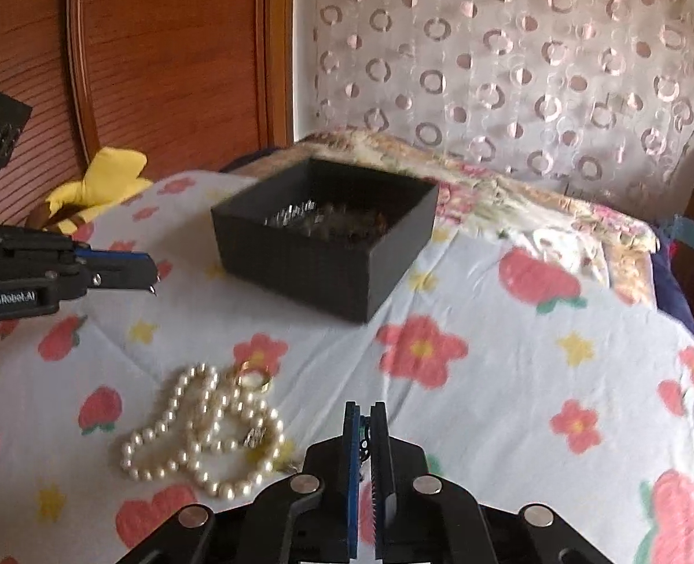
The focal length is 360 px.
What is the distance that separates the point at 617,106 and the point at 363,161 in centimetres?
142.3

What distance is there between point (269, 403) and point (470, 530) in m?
0.142

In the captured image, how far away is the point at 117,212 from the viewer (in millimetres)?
387

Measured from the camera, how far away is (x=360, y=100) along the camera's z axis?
1.988 metres

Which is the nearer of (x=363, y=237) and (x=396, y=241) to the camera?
(x=396, y=241)

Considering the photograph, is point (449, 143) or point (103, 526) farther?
point (449, 143)

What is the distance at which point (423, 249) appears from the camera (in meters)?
0.299

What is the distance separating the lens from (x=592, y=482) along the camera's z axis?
0.134 metres

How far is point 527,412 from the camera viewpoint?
17.3 centimetres

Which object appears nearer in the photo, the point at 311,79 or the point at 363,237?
the point at 363,237

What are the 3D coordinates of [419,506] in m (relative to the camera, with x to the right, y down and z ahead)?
(0.017, 0.052, 0.070)

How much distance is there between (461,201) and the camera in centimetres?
101.8

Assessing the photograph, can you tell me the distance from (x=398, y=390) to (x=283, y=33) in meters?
2.318

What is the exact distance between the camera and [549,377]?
0.192 meters

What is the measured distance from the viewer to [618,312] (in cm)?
23.9

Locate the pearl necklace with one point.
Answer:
(205, 428)

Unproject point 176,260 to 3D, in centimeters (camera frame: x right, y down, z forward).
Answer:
(-15.0, -2.2, 29.0)

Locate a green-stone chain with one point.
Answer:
(364, 440)

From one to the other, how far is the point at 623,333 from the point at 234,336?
0.963 ft
